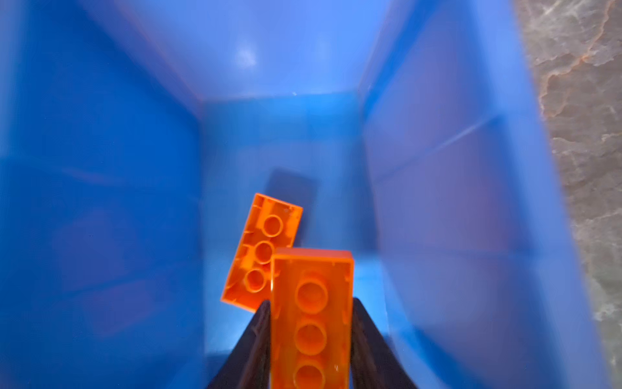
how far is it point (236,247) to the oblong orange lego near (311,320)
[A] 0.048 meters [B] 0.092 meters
B
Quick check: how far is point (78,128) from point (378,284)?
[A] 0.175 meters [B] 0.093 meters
A
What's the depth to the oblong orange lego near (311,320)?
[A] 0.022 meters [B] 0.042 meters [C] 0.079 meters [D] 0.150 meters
C
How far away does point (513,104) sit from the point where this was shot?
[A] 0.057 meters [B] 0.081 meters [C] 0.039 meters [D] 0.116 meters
A
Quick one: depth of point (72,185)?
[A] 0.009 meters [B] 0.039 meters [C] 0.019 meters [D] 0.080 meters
D
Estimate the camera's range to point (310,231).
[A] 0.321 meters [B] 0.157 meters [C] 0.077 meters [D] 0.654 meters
B
